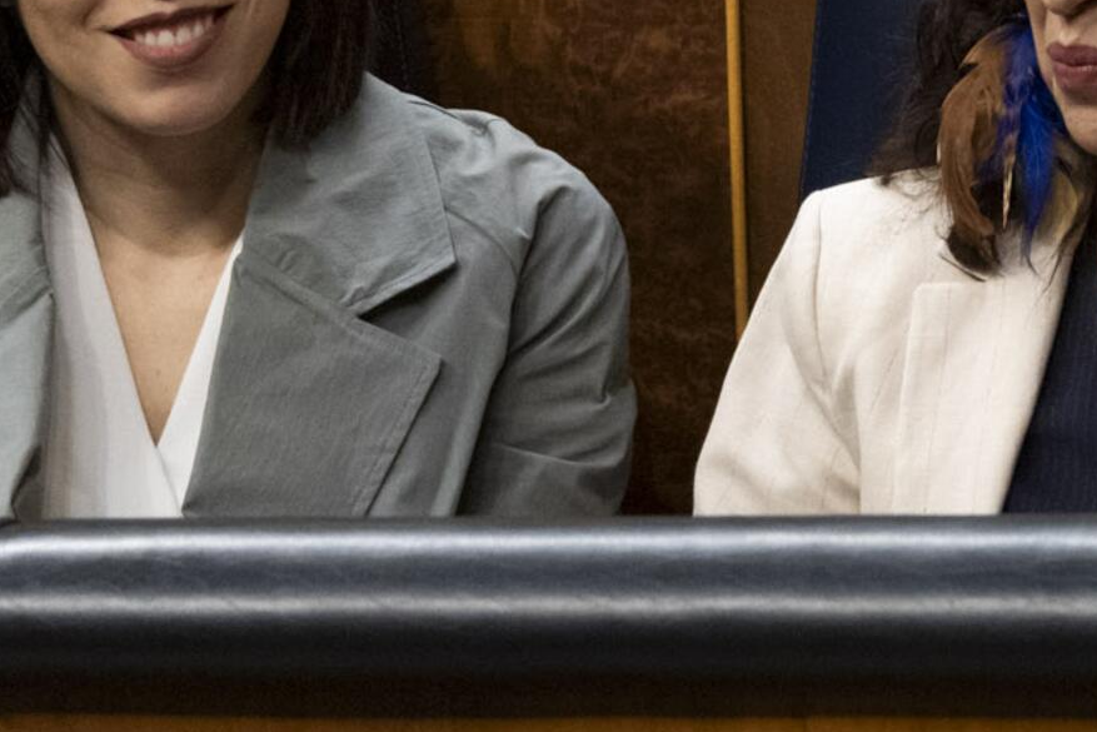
depth to the blue feather earring seen at [1005, 143] (m) ... 2.5
